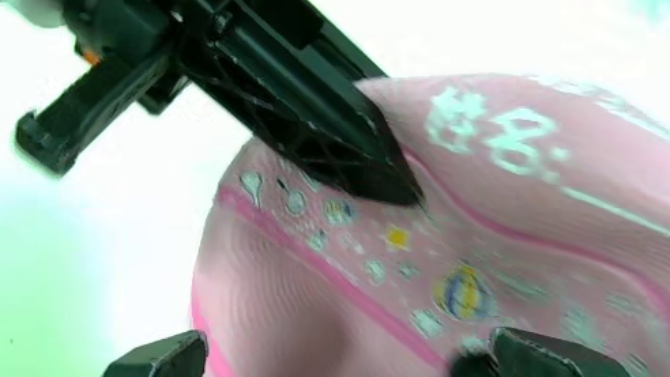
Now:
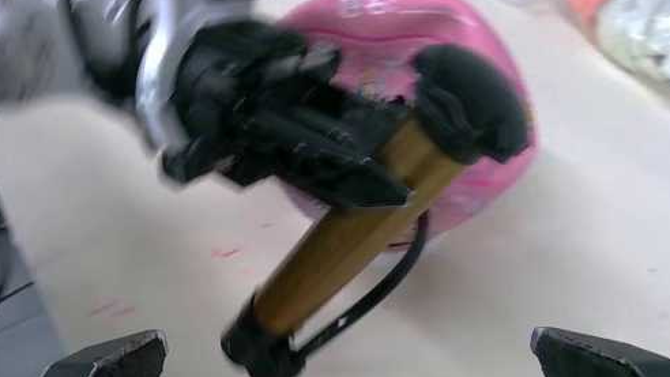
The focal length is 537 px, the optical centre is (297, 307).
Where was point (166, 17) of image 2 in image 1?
out of view
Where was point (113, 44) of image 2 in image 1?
out of view
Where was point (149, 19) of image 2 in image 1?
out of view
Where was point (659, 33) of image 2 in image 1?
out of view
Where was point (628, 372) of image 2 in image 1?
on the gripper
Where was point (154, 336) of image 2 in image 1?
on the gripper
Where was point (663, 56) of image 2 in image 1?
out of view
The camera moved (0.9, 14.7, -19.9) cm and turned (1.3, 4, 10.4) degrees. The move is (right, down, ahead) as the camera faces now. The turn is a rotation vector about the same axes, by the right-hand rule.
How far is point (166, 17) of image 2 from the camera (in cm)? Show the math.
Same point in image 1: out of view, so can't triangulate
Depth by eye ≈ 20.1 cm
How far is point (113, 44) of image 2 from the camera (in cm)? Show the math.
Same point in image 1: out of view, so can't triangulate
Depth by eye ≈ 22.3 cm
